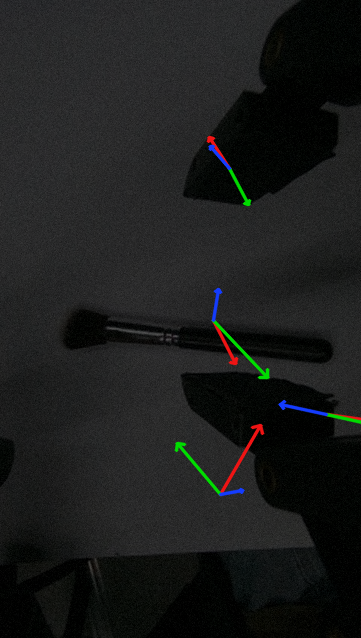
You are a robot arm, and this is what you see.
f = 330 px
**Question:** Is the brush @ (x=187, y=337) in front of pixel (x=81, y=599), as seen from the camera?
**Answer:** yes

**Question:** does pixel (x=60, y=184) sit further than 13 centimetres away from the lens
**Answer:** yes

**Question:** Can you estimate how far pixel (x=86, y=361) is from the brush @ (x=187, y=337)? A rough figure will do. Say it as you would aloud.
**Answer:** eight centimetres

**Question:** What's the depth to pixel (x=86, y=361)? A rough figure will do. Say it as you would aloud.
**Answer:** twenty-two centimetres

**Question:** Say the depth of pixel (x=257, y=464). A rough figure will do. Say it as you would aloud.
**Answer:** seven centimetres

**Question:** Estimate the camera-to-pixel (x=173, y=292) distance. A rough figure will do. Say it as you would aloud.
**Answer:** nineteen centimetres

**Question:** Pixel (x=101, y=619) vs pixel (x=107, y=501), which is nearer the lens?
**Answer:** pixel (x=107, y=501)

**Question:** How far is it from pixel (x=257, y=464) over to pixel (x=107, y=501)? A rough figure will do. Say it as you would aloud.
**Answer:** nineteen centimetres

